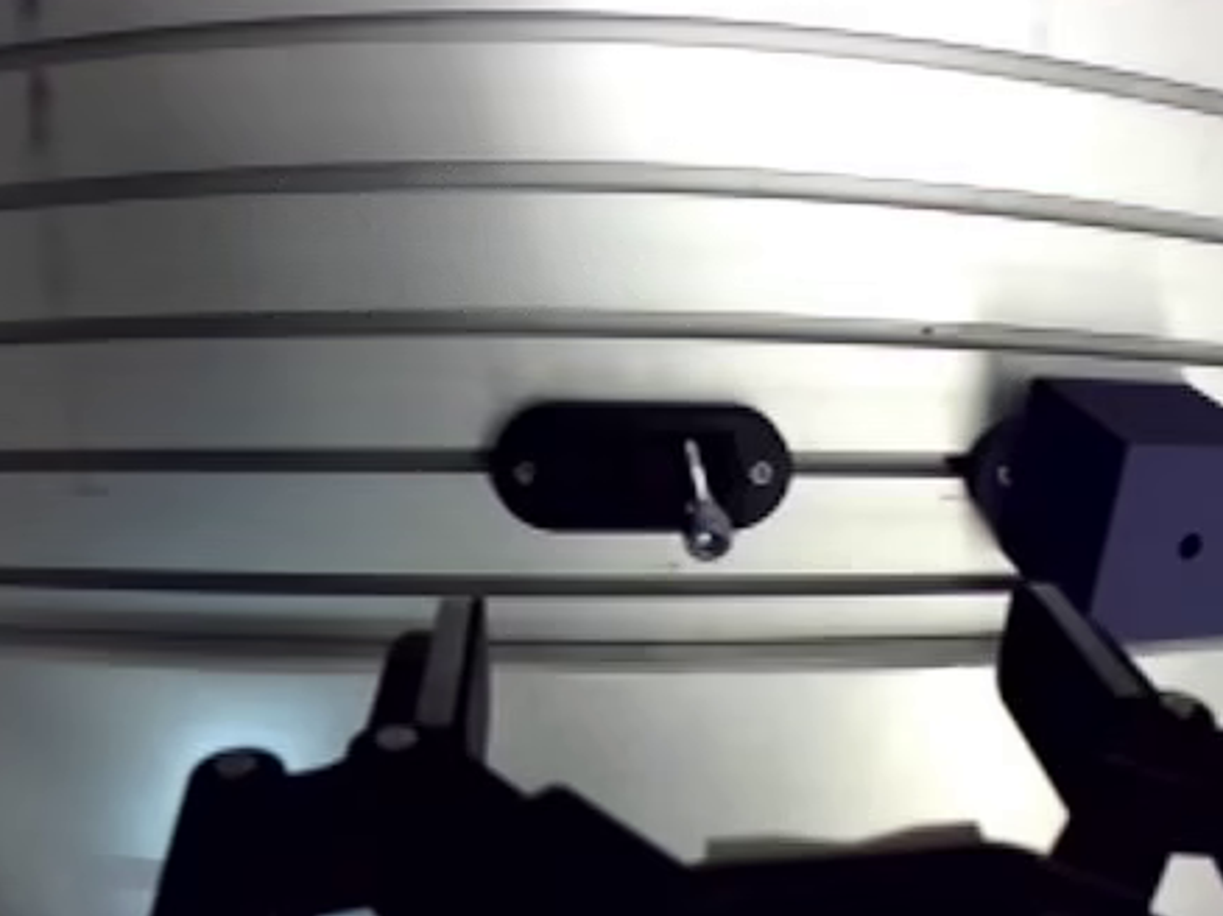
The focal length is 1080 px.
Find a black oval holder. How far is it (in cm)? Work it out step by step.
Position in the image: (582, 464)
Edges: (489, 476), (788, 483)
Span in the image = sqrt((788 - 489)^2 + (483 - 476)^2) = 299 px
Actual span: about 10.4 cm
Distance from the camera = focal length * actual span / span in the image = 1080 * 10.4 / 299 = 37.6 cm
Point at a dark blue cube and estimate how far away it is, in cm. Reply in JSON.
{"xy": [1157, 506], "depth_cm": 31.6}
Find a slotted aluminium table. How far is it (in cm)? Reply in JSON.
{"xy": [501, 244], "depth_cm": 34.7}
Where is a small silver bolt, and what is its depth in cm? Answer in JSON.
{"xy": [705, 498], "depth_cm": 34.4}
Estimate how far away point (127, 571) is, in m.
0.392
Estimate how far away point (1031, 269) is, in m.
0.354
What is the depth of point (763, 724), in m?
0.419
